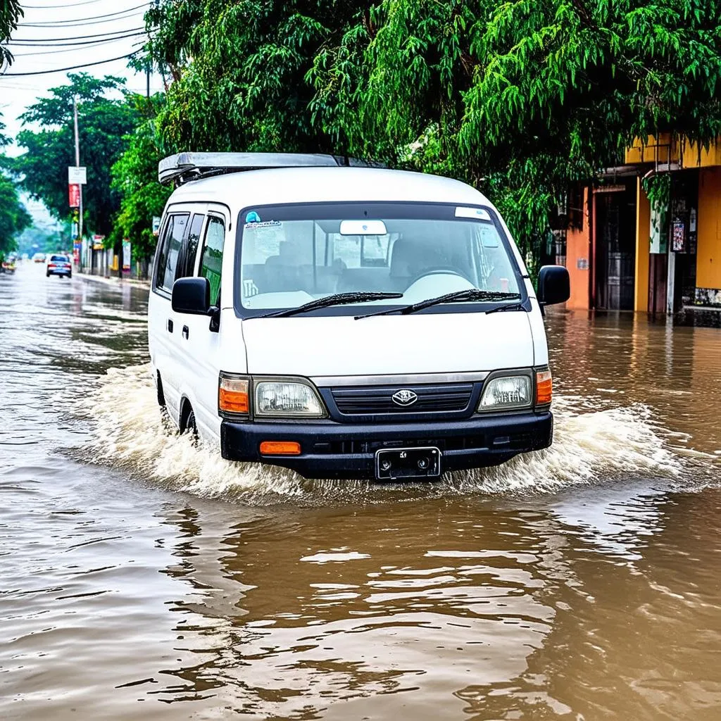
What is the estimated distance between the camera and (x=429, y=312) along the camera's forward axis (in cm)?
721

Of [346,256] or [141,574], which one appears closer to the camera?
[141,574]

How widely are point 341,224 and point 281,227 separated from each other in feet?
1.21

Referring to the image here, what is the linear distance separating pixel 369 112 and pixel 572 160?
121 inches

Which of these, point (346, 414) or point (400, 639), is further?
point (346, 414)

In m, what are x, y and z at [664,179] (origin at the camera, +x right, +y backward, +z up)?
(5.65, -23.06, 3.37)

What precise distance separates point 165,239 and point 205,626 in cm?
571

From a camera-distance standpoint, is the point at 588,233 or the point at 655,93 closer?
the point at 655,93

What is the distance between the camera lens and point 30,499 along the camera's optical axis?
25.1ft

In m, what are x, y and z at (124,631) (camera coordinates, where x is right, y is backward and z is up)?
(-0.95, -4.99, -1.09)

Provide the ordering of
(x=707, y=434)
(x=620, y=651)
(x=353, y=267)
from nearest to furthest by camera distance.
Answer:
(x=620, y=651), (x=353, y=267), (x=707, y=434)

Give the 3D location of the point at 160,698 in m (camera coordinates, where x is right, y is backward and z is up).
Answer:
(-0.68, -4.22, -1.15)

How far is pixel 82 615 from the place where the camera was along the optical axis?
5.24 meters

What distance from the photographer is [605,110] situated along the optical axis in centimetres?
1709

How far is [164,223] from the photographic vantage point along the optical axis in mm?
10336

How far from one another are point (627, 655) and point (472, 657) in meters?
0.58

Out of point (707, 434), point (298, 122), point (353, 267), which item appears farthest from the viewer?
point (298, 122)

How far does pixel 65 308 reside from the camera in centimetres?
3044

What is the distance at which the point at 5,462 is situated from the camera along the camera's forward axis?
351 inches

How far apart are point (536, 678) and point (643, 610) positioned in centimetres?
100

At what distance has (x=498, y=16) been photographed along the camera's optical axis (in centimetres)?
1598

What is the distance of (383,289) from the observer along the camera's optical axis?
744 cm

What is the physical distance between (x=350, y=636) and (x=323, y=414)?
210 centimetres
